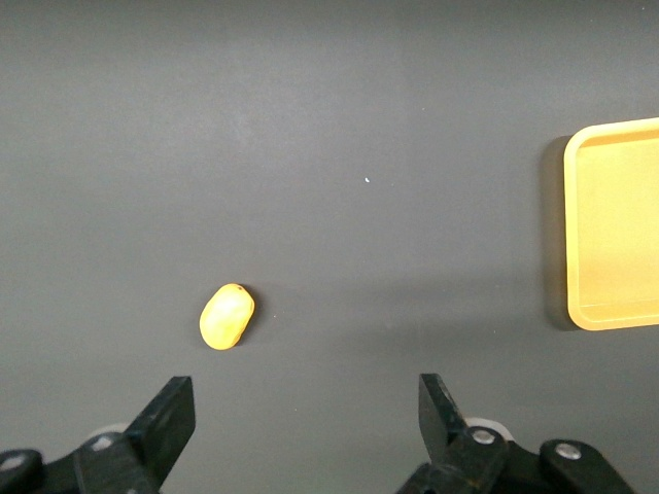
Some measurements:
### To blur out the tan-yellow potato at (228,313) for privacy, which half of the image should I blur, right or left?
left

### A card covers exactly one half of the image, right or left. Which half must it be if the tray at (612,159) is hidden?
right

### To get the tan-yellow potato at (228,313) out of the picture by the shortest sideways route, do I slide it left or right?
left

